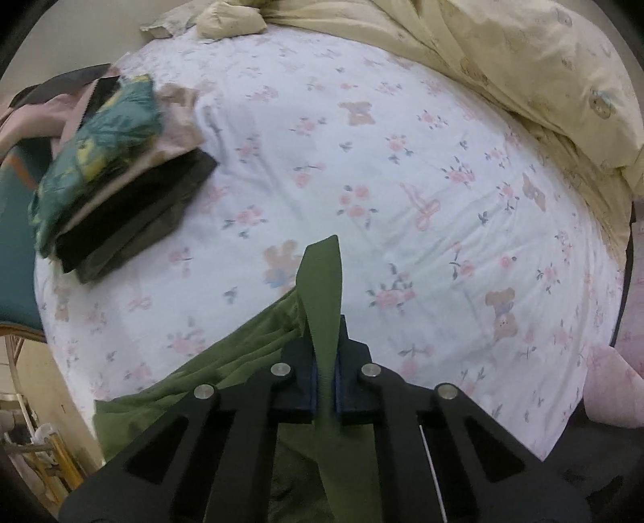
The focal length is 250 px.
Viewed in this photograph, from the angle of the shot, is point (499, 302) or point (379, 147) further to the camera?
point (379, 147)

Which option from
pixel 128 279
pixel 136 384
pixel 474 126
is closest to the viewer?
pixel 136 384

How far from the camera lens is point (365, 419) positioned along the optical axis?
6.6cm

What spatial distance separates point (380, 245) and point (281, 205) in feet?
0.420

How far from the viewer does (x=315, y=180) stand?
30.3 cm

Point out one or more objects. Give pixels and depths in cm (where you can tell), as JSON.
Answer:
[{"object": "yellow blanket", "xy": [543, 60]}, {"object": "green pants", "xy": [258, 344], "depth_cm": 23.1}, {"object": "bed sheet", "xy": [403, 181], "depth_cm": 29.6}]

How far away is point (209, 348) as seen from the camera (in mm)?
241

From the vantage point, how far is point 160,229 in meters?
0.279

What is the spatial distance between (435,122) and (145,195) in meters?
0.438

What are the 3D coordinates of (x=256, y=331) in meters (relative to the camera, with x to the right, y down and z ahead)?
(-0.069, 0.076, 0.242)

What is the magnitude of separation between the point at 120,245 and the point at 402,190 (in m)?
0.384

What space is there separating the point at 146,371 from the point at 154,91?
0.361 metres

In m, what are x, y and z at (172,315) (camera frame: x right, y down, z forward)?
(-0.185, 0.070, 0.258)

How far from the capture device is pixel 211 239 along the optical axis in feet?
0.949

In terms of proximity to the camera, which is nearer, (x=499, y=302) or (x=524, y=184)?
(x=499, y=302)

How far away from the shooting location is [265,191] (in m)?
0.305

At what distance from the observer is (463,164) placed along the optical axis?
0.994 feet

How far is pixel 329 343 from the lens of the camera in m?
0.093
